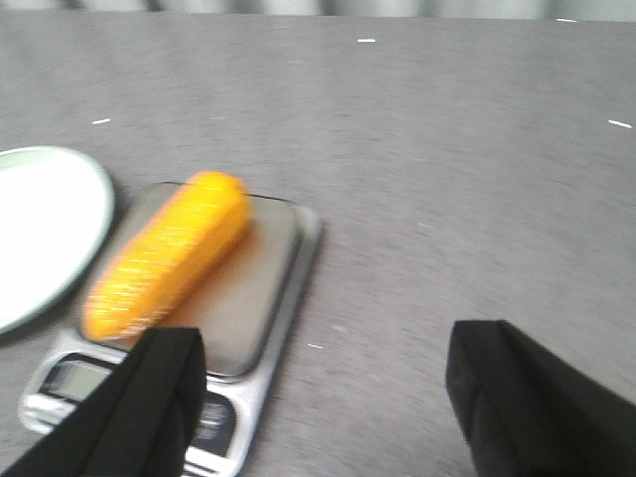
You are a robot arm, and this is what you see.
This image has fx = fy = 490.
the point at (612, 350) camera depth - 31.2 centimeters.
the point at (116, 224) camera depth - 41.5 centimeters.
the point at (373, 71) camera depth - 51.6 centimeters.
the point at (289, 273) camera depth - 34.3 centimeters.
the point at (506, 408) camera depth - 8.1 centimeters.
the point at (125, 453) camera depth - 7.1 centimeters.
